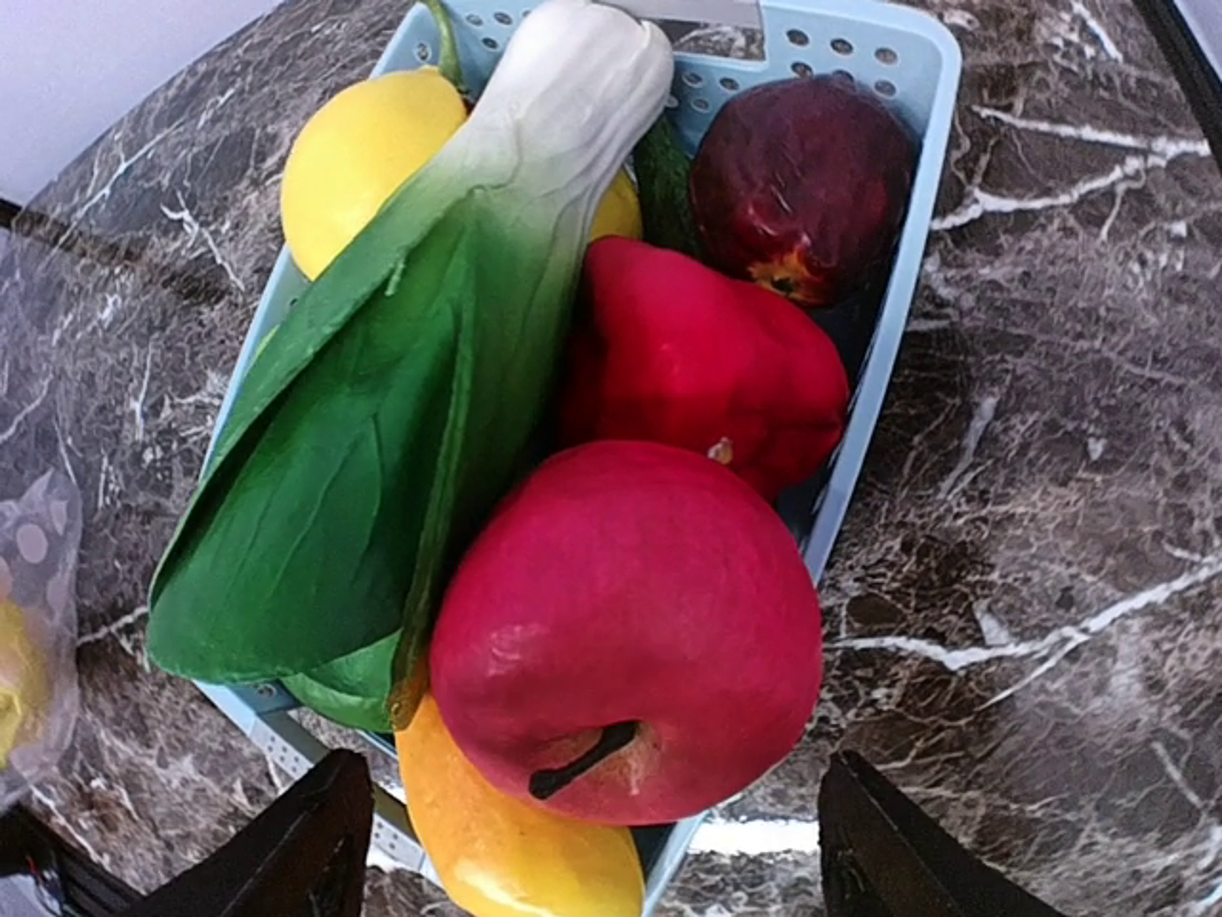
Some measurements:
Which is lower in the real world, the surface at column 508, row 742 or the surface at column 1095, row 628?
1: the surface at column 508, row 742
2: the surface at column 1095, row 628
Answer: 2
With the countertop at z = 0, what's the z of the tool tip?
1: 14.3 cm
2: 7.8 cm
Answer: 1
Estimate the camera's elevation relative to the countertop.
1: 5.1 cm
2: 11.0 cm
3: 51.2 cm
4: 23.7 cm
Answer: 4
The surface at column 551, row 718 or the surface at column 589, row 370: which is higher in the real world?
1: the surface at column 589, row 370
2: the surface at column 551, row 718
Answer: 2
